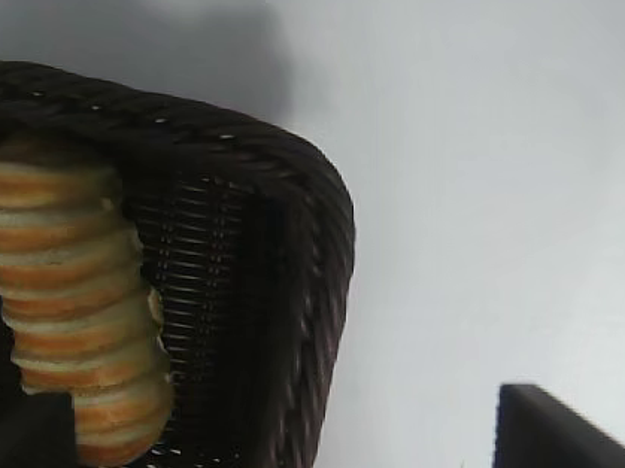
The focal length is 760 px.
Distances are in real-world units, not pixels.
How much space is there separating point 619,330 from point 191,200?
19.2cm

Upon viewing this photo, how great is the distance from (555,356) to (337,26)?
0.555ft

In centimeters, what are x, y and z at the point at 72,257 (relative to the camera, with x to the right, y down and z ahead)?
(-10.1, 1.0, 31.7)

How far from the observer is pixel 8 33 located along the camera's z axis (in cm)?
34.7

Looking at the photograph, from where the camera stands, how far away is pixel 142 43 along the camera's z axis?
33.5 centimetres

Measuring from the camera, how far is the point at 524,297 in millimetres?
333

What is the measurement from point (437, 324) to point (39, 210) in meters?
0.18

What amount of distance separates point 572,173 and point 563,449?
242 mm

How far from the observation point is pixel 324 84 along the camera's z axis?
327 mm

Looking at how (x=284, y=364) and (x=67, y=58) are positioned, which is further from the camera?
(x=67, y=58)

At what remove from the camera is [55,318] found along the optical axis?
32.2cm

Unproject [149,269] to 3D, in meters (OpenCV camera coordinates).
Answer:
(-0.074, 0.016, 0.345)

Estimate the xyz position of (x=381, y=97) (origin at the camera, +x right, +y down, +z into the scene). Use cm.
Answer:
(2.9, -5.7, 32.5)

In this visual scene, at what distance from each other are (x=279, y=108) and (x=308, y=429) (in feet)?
0.47

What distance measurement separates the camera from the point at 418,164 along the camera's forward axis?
32.6 cm

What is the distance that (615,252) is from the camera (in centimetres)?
33.0

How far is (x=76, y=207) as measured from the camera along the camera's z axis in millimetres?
317

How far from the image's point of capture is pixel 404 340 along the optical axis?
33.7 centimetres
